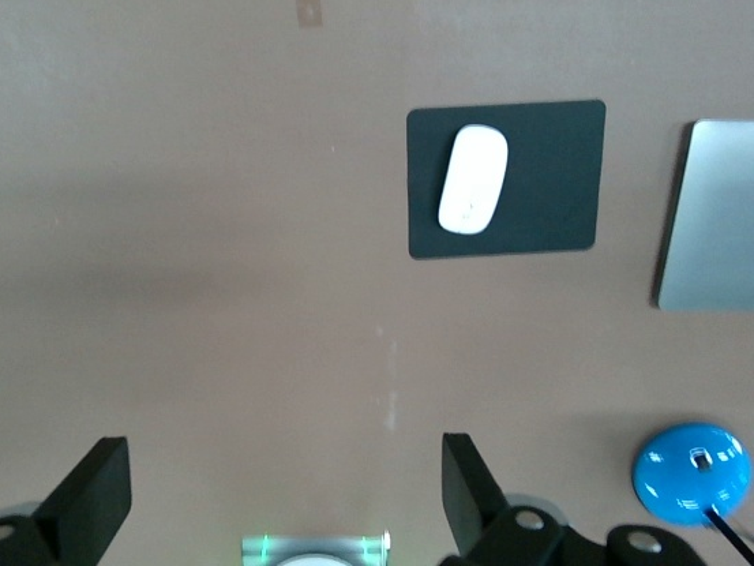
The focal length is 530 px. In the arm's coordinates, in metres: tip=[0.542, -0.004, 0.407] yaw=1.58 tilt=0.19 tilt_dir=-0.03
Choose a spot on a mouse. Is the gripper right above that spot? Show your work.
Mouse: at (479, 150)
Spot straight below the gripper: (314, 194)
Error right in the picture ≈ 0.171 m
Error up in the picture ≈ 0.044 m
Picture right, in the arm's axes = (cos(yaw), sin(yaw)) = (cos(1.58), sin(1.58)) = (-0.009, 1.000)
Picture up, in the arm's axes = (-sin(yaw), cos(yaw)) = (-1.000, -0.009)
Move = error right · picture right + error up · picture up = 0.171 · (-0.009, 1.000) + 0.044 · (-1.000, -0.009) = (-0.046, 0.171) m
Target = tip + move = (0.542, -0.004) + (-0.046, 0.171) = (0.496, 0.167) m
Length of the move = √((-0.046)² + 0.171²) = 0.177 m
Lined up (within 0.02 m)? 0.177 ≥ 0.02, so no
